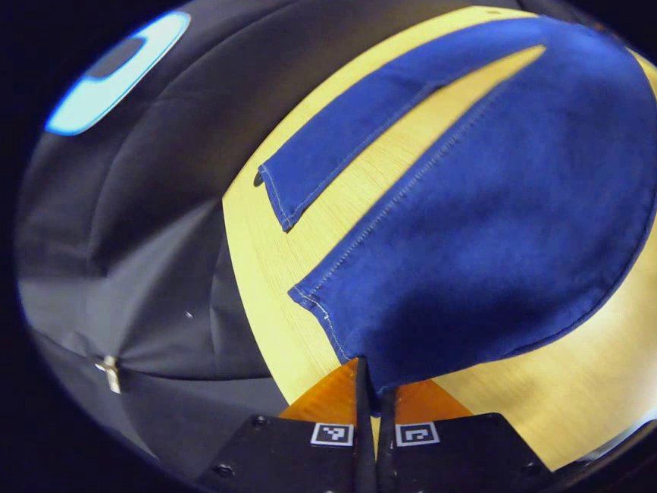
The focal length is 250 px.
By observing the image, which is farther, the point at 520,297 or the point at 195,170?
the point at 195,170

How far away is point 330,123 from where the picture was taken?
0.264 m

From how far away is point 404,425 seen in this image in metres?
0.062

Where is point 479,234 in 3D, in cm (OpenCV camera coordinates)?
(8.8, -0.8, 12.2)

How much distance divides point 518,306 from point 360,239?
0.406 ft

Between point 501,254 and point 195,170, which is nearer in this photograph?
point 501,254

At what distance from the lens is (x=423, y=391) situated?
0.089 meters

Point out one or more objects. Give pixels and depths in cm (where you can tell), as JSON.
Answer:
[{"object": "table", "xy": [649, 352]}, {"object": "jeans", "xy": [499, 201], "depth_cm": 11.8}]

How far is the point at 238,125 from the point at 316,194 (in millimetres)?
255

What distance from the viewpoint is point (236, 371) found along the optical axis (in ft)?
1.482

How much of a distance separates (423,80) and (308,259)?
251 millimetres

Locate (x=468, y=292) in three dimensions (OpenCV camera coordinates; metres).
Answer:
(0.077, 0.030, 0.116)

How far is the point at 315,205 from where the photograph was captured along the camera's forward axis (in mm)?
241

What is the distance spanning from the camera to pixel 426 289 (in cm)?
13.5

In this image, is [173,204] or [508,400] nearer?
[508,400]

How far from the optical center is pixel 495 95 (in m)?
0.130

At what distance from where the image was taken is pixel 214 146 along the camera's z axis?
35.6 centimetres

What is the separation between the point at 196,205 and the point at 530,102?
544 millimetres
